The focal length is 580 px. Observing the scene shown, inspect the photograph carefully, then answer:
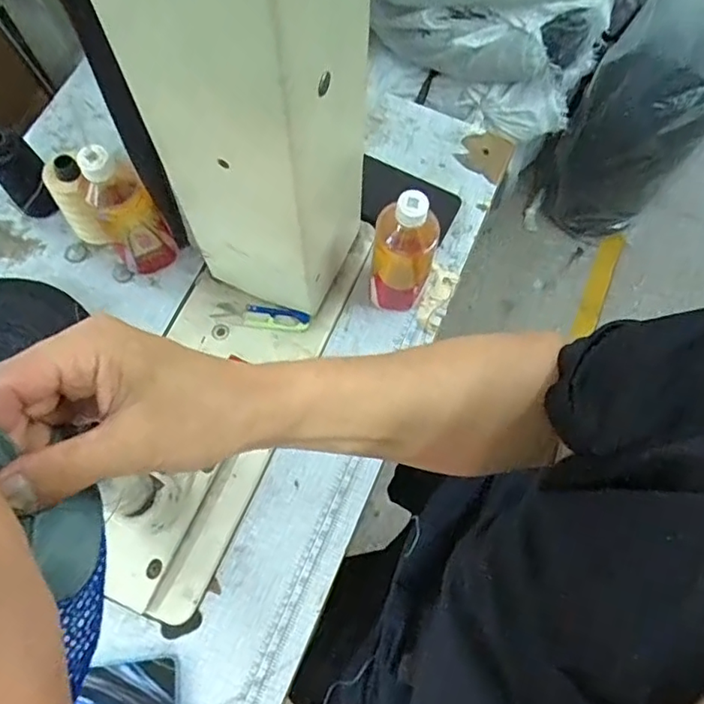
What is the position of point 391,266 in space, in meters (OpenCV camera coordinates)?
(0.041, -0.090, 0.607)

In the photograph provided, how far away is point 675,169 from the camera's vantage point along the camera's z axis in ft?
4.133

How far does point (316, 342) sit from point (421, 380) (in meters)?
0.376

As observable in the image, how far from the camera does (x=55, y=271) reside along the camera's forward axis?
711 millimetres

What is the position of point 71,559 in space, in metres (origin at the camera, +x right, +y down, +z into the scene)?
(-0.119, 0.088, 0.246)

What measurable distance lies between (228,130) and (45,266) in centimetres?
40.6

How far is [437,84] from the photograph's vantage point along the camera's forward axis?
124.7 centimetres

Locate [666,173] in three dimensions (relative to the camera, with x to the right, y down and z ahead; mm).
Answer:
(686, -388, 1262)

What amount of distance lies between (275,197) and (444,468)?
0.260 meters

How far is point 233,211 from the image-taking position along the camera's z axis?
52.7 centimetres

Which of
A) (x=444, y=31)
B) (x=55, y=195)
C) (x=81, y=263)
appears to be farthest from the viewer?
(x=444, y=31)

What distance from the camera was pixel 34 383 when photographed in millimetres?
239

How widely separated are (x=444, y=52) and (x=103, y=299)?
0.832m

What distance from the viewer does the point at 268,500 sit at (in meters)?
0.632

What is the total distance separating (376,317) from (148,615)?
40.4cm

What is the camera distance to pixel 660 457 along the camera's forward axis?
265 mm

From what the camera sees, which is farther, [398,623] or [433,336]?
[433,336]

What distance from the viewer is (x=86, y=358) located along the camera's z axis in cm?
24.5

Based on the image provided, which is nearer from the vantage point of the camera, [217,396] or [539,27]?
[217,396]

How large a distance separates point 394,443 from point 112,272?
20.37 inches

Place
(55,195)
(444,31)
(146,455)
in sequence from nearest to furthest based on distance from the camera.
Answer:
(146,455)
(55,195)
(444,31)

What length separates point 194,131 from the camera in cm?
44.9

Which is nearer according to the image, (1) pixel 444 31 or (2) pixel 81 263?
(2) pixel 81 263
